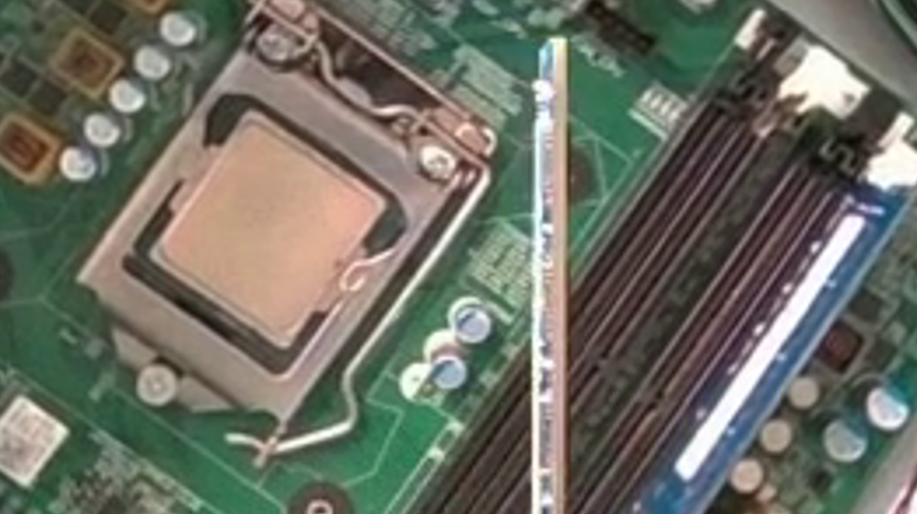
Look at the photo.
Which side of the frame, left or right, is free of the processor socket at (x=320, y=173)? -> right
If you ran np.fliplr on the photo, which side would the processor socket appear on, right or left? -> right
